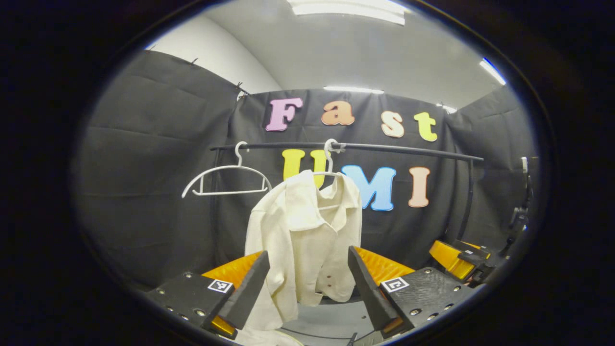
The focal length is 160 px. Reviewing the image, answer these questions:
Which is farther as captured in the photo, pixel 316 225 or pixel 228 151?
pixel 228 151

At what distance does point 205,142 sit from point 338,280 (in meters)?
1.238

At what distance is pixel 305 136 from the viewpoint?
102.8 centimetres

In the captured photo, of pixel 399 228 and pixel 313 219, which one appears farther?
pixel 399 228

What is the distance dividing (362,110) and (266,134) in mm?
739

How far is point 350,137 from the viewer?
3.181ft

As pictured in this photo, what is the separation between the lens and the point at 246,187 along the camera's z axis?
40.27 inches

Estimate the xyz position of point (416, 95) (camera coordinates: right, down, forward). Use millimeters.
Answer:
(2057, -1706, 1955)

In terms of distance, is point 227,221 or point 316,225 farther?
point 227,221

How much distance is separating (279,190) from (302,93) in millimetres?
1101

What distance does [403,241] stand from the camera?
82.0 centimetres

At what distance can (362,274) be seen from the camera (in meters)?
0.089

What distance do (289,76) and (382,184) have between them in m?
2.554

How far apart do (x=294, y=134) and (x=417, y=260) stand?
1.452 m

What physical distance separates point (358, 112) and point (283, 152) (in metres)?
0.630

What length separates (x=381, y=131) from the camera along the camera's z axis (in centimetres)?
92.6

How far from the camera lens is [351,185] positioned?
410 mm

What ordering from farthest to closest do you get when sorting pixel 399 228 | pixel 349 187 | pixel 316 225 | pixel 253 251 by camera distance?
pixel 399 228 → pixel 349 187 → pixel 316 225 → pixel 253 251

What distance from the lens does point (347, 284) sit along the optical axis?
1.511 ft

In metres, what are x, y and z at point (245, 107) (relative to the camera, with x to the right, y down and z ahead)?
(-0.540, -0.668, 1.125)

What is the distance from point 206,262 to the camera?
31.58 inches

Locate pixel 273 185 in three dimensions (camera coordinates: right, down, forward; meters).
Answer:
(-0.231, 0.075, 1.014)

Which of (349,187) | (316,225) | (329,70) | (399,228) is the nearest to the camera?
(316,225)
